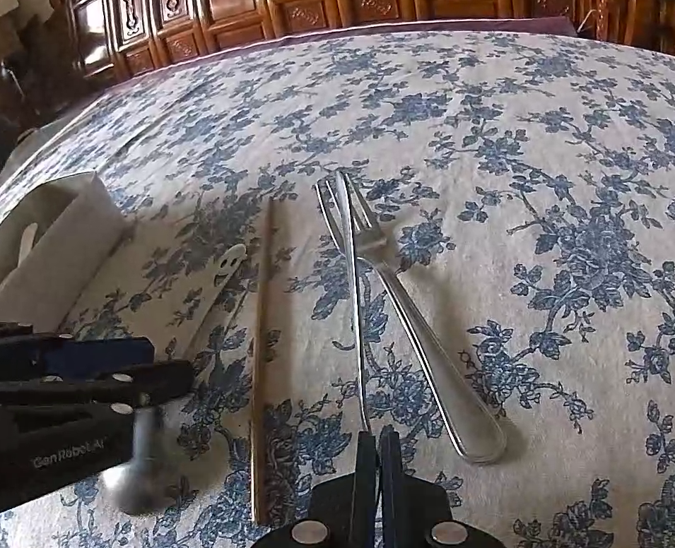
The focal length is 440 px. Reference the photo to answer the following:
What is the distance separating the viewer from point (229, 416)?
179 mm

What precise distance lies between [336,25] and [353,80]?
90.1 centimetres

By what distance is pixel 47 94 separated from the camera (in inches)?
59.40

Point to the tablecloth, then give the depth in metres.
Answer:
(627, 181), 0.232 metres

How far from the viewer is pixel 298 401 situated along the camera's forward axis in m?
0.177

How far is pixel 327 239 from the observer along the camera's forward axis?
0.248 meters

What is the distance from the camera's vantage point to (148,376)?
6.43 inches

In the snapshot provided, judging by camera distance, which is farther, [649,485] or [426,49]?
[426,49]

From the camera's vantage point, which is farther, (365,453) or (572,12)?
(572,12)

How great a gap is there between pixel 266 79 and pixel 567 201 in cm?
40.9

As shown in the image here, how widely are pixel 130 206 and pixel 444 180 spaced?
0.855 feet

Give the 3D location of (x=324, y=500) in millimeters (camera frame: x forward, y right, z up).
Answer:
(88, -4, -50)

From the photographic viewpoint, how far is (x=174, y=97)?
577 millimetres

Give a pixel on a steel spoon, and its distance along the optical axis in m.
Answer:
(357, 323), 0.198 m

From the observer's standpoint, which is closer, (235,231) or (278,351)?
(278,351)

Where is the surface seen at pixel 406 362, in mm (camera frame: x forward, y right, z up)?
(178, 29, -37)

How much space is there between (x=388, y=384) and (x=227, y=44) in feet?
4.753

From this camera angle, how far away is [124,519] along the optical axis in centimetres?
15.2

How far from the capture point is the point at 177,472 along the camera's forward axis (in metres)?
0.165

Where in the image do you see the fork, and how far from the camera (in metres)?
(423, 330), 0.188 metres
